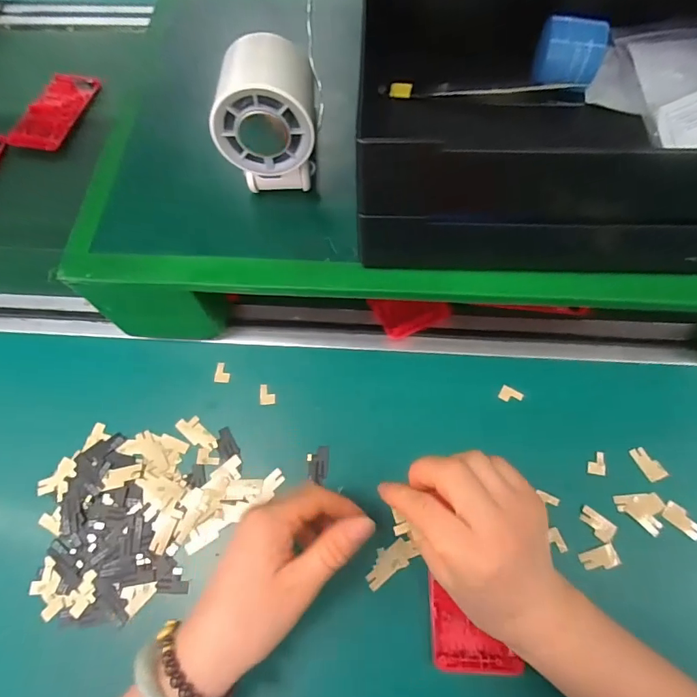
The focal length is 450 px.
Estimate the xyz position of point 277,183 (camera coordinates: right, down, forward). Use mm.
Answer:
(-52, -121, 331)

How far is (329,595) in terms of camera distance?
1.105 ft

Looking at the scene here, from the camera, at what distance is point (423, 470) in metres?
0.26

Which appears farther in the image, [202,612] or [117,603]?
[117,603]

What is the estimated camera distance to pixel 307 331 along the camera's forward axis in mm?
439

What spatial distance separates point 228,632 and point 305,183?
288 mm

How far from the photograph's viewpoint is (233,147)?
28.5 centimetres

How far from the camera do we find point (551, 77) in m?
0.27

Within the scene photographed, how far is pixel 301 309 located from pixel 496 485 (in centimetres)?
25.4

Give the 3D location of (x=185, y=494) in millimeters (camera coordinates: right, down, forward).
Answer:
(-131, 117, 360)

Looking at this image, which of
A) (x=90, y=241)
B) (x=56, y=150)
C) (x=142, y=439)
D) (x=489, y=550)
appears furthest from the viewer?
(x=56, y=150)

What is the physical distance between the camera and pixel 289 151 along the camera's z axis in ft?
0.95

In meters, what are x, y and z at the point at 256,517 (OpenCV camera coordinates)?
(-0.052, 0.096, 0.256)

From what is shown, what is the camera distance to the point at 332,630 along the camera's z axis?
1.081 feet

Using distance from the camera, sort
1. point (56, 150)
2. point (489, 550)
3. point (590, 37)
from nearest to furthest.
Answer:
point (489, 550) < point (590, 37) < point (56, 150)

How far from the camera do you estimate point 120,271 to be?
1.037ft

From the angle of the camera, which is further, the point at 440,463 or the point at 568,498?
the point at 568,498

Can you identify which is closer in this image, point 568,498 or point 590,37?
point 590,37

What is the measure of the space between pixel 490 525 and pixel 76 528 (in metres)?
0.31

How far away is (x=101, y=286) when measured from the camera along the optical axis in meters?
0.33

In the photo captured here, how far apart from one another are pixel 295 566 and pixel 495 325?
0.930 ft

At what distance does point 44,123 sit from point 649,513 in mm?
709

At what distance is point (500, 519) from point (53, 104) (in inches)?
24.86
